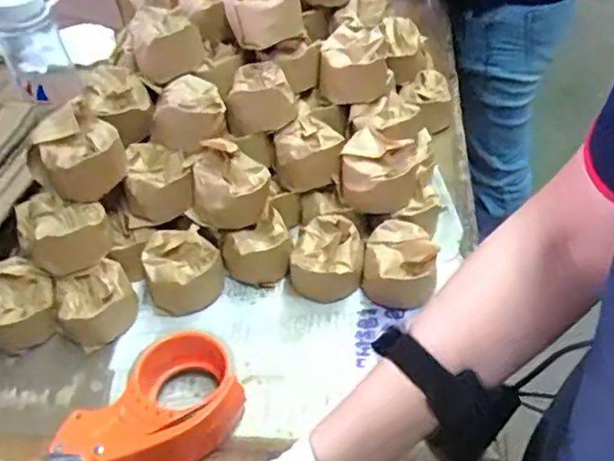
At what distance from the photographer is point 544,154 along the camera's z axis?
1322mm

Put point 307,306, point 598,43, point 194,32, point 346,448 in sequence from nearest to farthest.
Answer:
point 346,448 < point 307,306 < point 194,32 < point 598,43

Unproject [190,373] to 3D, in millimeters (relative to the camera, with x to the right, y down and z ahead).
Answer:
(-109, 134, 569)

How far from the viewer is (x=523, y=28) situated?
1.088 meters

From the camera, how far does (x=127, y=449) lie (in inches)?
18.38

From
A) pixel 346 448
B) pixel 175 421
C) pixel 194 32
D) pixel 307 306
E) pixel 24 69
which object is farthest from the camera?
pixel 24 69

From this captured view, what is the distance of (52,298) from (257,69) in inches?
12.78

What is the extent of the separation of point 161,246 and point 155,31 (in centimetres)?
24.0

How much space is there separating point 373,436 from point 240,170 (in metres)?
0.339

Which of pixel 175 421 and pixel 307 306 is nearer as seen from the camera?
pixel 175 421

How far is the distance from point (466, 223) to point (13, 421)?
0.508m

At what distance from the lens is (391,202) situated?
654 mm

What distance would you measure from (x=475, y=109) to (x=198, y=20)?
68.0 cm

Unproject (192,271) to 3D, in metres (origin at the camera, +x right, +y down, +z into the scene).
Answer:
(-0.114, 0.041, 0.608)

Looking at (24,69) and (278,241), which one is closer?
(278,241)

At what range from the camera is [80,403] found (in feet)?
1.871

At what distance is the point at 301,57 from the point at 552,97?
746 millimetres

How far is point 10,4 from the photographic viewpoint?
30.53 inches

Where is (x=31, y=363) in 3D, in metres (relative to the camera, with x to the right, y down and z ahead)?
(-0.270, 0.130, 0.602)

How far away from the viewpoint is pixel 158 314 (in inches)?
24.60

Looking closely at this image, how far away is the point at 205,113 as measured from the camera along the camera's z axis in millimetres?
629

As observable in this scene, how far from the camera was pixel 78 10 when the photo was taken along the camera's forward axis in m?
1.106

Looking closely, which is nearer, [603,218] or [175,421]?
[603,218]
